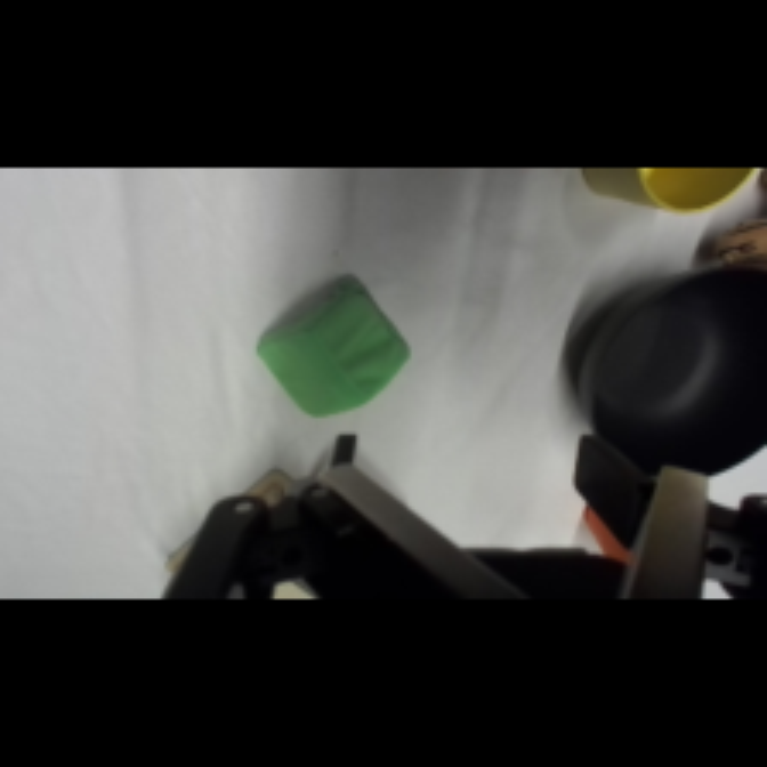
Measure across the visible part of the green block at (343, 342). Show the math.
Real span ≈ 9.5 cm
Edge pixels: (285, 386), (381, 314)
Span in the image = √((381 - 285)² + (386 - 314)²) = 120 px
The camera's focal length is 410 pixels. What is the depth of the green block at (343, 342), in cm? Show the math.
Depth = focal length × real span / span in the image = 410 × 9.5 / 120 = 32.5 cm
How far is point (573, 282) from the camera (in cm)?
34.5
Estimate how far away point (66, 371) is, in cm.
33.1
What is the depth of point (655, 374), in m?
0.376
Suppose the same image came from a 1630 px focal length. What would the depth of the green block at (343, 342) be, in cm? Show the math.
Depth = focal length × real span / span in the image = 1630 × 9.5 / 120 = 129.0 cm
